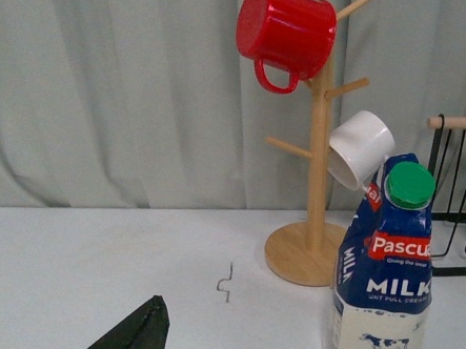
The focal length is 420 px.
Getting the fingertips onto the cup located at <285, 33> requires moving 0.6 in left, 1.0 in up and 12.0 in forward.
